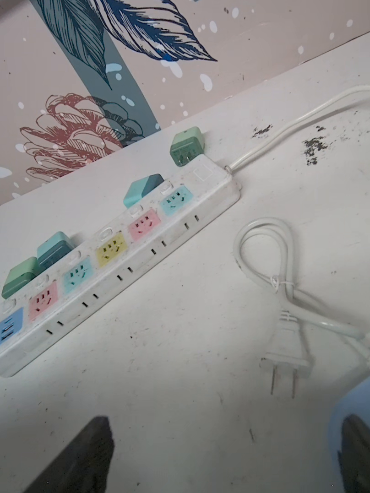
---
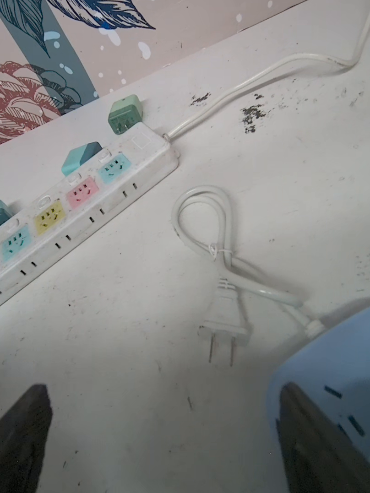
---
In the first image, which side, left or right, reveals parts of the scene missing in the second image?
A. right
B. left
B.

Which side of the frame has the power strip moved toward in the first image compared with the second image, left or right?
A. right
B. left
A.

